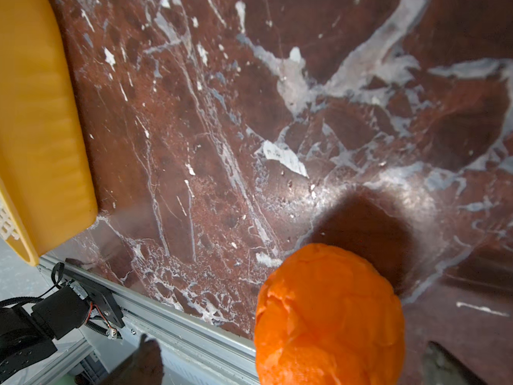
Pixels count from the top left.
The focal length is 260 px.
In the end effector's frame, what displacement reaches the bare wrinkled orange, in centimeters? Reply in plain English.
Go 1.3 centimeters right, 1.3 centimeters up and 0.2 centimeters back.

